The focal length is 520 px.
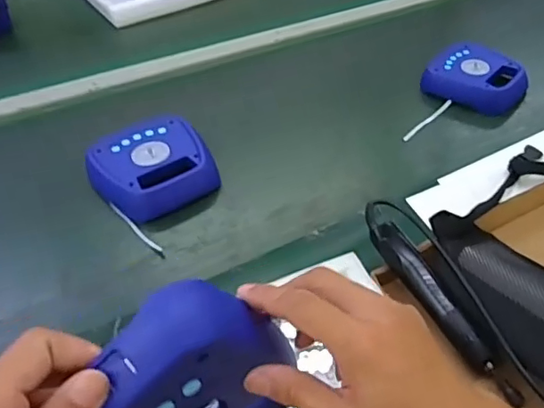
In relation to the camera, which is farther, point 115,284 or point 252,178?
point 252,178

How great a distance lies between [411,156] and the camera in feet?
2.643

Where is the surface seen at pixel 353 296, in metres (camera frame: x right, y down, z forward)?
(0.056, 0.062, 0.349)

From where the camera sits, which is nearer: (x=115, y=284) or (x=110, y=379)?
(x=110, y=379)

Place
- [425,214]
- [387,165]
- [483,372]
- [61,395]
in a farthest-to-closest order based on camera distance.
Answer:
[387,165], [425,214], [483,372], [61,395]

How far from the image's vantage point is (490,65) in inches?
34.89

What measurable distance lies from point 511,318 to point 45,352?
17.24 inches

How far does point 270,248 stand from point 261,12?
973mm

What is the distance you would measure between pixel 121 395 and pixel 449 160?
2.014ft

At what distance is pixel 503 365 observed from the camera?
519 millimetres

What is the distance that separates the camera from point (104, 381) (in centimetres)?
31.2

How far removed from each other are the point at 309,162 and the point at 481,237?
0.954 feet

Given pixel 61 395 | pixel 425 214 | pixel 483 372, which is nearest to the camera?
pixel 61 395

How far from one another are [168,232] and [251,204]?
11.6 cm

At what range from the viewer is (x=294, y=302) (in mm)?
339

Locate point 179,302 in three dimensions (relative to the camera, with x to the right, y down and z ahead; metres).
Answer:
(-0.052, 0.059, 0.334)

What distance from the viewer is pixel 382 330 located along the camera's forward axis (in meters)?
0.326

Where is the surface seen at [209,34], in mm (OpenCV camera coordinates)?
(-158, -456, 1451)

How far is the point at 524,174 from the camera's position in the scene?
71.3 centimetres

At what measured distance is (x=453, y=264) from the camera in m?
0.589

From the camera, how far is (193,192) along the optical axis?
0.779 metres
